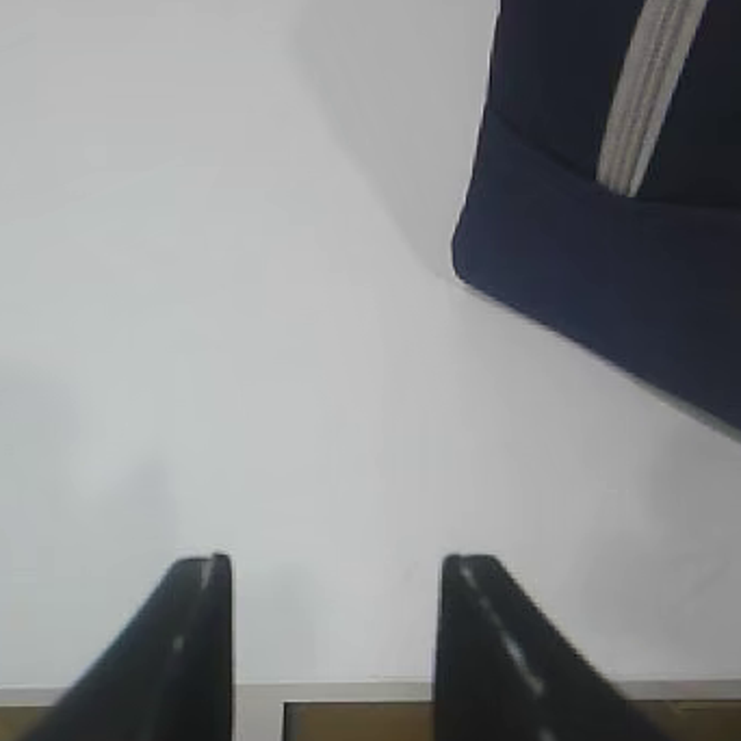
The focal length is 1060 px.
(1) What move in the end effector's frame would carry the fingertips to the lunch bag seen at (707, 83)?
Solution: Right by 8.5 centimeters, up by 4.6 centimeters, forward by 14.9 centimeters
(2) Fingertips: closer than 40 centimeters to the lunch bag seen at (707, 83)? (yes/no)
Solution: Yes
